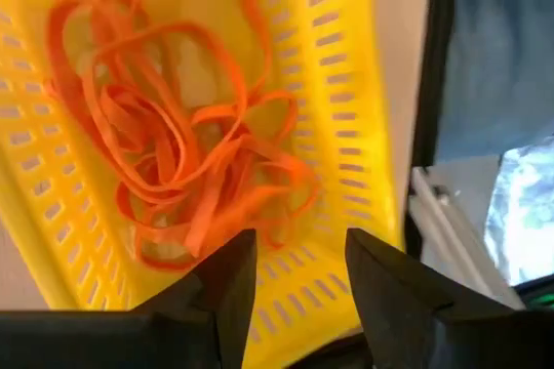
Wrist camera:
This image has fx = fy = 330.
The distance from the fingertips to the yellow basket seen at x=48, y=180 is 8 centimetres.
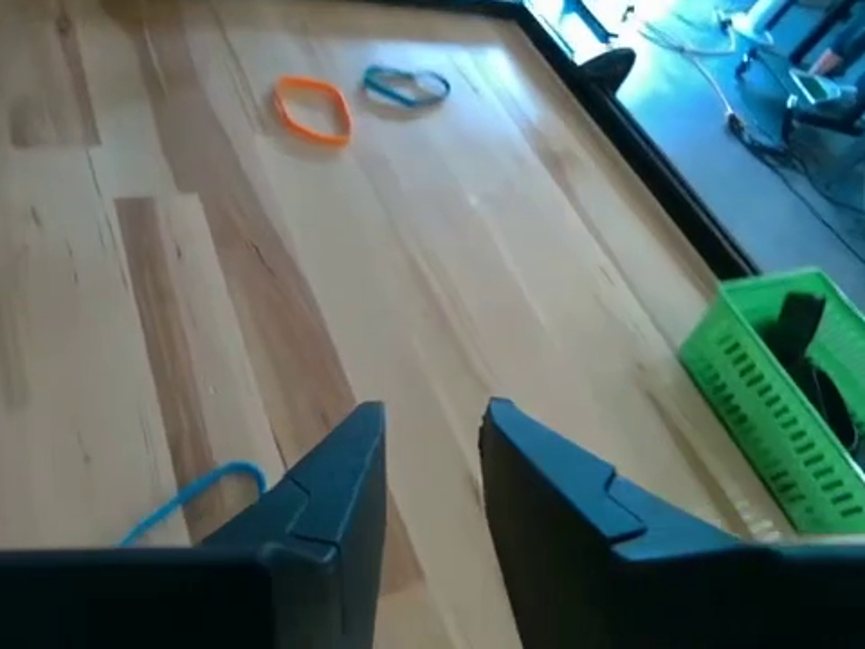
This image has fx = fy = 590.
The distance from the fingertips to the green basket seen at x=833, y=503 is 30 centimetres.
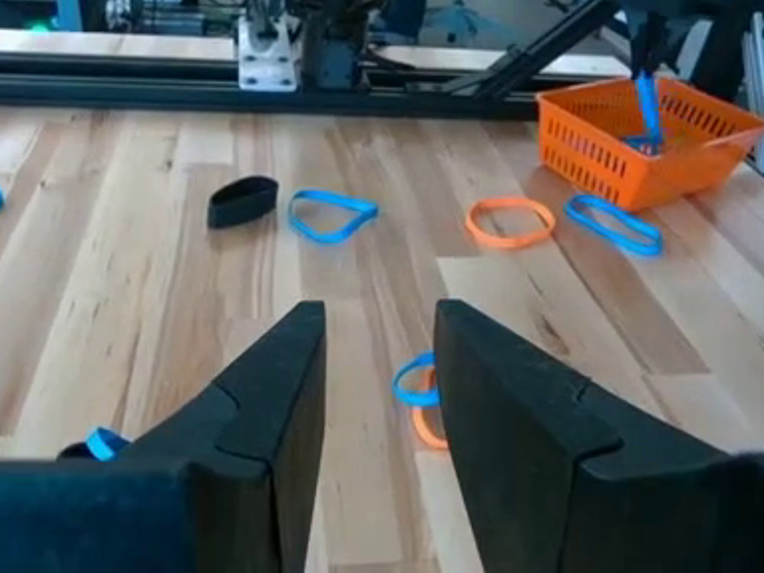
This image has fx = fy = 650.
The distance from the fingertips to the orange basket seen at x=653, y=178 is 41 centimetres.
